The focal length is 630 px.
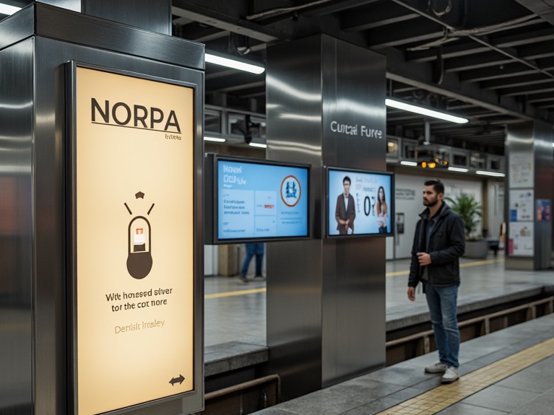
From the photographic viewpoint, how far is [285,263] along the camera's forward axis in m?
6.21

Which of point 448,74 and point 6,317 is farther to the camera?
point 448,74

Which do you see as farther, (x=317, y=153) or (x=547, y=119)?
(x=547, y=119)

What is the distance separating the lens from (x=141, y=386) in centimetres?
358

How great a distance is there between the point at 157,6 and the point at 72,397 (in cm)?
236

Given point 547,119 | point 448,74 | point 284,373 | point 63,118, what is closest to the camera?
point 63,118

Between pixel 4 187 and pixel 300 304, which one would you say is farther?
pixel 300 304

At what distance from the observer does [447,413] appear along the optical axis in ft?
15.7

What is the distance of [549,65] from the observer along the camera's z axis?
9514 mm

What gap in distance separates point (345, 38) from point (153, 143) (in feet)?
13.6

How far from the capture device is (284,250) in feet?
20.4

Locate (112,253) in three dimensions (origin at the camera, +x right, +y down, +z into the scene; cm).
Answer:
(-89, 25, 343)

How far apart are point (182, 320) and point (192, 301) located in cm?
13

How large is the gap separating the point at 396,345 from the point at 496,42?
405cm

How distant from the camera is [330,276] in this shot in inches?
236

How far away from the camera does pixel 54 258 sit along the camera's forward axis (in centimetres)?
323

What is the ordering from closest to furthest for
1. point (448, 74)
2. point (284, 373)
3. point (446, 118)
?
point (284, 373), point (448, 74), point (446, 118)

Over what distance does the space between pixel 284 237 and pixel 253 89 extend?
6.89 m

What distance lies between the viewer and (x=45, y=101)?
3.18 m

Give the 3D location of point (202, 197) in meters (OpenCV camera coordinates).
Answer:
(-0.46, -0.06, 3.90)

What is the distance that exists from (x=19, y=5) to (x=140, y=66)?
2304 millimetres

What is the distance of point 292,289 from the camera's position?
20.1ft

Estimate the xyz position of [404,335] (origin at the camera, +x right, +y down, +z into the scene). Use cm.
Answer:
(171, 172, 839)
